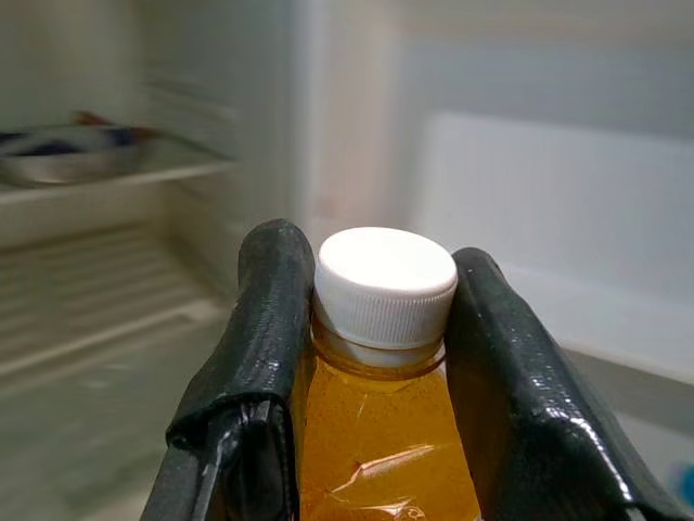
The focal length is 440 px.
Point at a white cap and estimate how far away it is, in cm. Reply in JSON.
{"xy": [386, 281], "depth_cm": 7.6}
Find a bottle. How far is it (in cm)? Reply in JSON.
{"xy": [382, 450], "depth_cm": 9.1}
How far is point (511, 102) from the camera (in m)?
0.278
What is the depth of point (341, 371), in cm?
8.2
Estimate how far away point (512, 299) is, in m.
0.076
